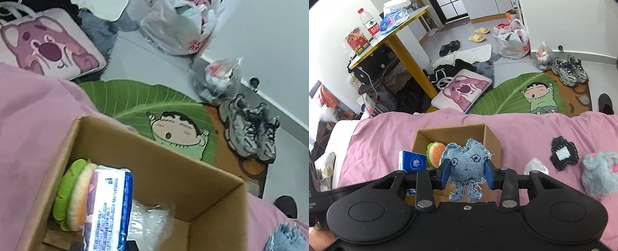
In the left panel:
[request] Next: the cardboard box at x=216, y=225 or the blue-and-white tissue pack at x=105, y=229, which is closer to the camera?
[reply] the blue-and-white tissue pack
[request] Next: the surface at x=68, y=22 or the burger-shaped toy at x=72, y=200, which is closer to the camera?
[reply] the burger-shaped toy at x=72, y=200
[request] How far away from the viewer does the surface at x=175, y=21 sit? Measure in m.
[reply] Its depth is about 1.195 m.
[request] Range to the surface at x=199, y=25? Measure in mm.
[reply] Around 1182 mm.
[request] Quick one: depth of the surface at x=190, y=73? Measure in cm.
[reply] Depth: 132.6 cm.
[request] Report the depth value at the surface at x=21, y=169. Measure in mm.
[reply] That's 275 mm.
